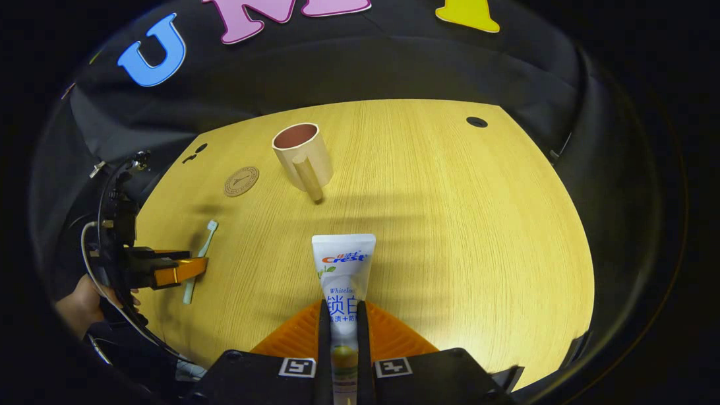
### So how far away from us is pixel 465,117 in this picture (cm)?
Maybe 44.5 cm.

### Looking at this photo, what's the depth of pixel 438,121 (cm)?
Depth: 44.6 cm.

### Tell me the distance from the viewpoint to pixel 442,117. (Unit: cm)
That's 45.4 cm.

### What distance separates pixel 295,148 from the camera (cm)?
Looks like 27.8 cm.

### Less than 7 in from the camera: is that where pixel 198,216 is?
No.

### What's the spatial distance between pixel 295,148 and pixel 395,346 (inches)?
Somewhere around 11.1 in.

